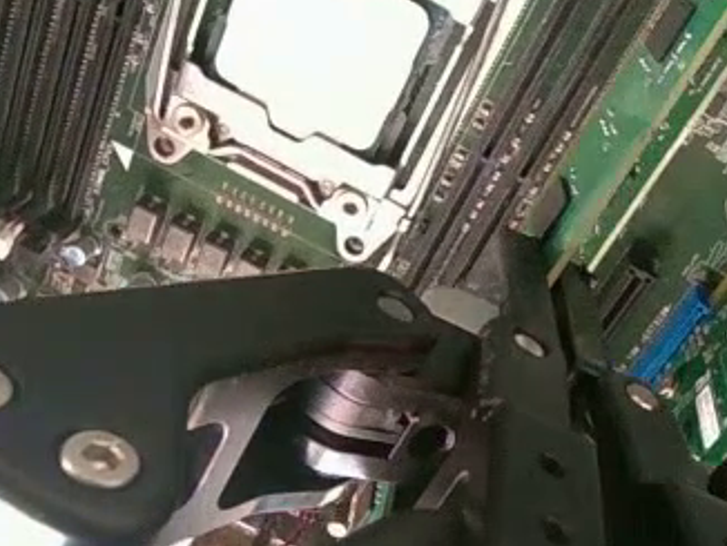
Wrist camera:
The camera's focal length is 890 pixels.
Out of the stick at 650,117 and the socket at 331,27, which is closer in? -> the stick
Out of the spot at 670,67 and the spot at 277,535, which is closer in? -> the spot at 670,67
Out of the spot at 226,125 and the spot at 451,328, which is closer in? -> the spot at 451,328
